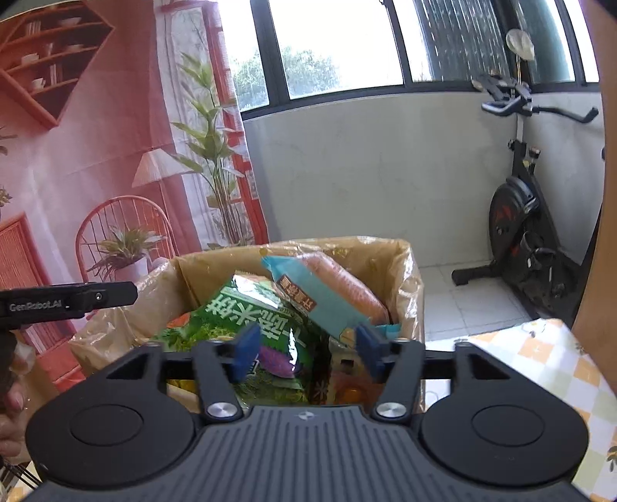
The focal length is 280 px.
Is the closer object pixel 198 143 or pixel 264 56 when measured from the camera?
pixel 198 143

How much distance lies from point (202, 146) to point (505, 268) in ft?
4.958

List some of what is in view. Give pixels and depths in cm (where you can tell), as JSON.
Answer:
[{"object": "blue-and-orange packet", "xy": [320, 294], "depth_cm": 20.4}, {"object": "pink printed backdrop", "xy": [96, 135], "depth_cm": 74.2}, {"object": "big green snack bag", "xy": [255, 316]}]

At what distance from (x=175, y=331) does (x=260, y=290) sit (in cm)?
8.0

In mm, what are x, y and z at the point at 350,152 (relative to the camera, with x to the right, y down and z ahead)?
(231, -537, 1401)

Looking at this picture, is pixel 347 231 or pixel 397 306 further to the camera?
pixel 347 231

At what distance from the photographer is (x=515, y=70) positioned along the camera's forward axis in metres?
1.025

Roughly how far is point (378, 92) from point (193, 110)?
953 mm

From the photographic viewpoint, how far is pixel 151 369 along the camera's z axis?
0.225ft

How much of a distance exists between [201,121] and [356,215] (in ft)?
3.040

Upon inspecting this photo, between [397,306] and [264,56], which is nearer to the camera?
[397,306]

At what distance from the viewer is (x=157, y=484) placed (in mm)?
32

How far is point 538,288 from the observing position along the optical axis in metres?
0.932

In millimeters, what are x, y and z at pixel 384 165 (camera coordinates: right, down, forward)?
(406, -474, 1390)

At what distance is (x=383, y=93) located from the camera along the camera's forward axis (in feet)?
4.335

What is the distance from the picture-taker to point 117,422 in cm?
4.4

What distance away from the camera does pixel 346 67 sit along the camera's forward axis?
4.391 ft

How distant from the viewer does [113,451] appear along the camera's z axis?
0.118 ft
